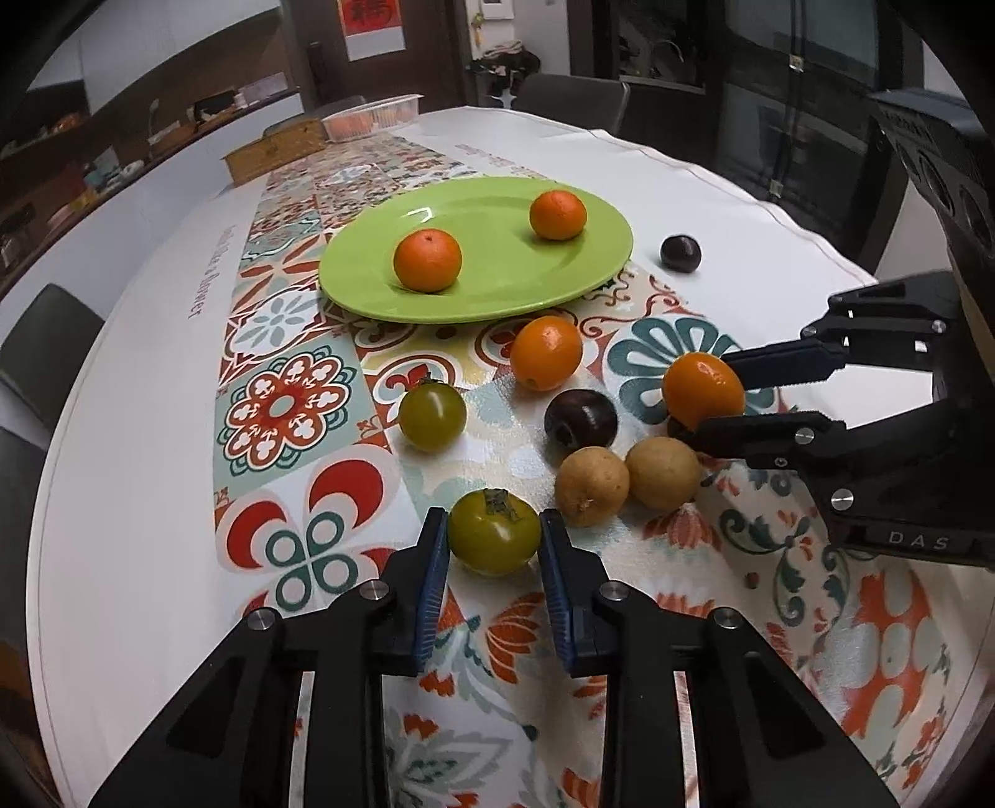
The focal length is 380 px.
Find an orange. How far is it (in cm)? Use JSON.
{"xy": [547, 348], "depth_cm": 15.6}
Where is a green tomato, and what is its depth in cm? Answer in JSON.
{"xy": [495, 531], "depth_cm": 10.6}
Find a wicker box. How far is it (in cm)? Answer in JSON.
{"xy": [302, 138], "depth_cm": 64.9}
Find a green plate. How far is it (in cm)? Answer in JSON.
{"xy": [513, 273], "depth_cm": 22.6}
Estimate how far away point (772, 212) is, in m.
0.305
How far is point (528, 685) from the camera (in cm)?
10.3
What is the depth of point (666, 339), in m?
0.190
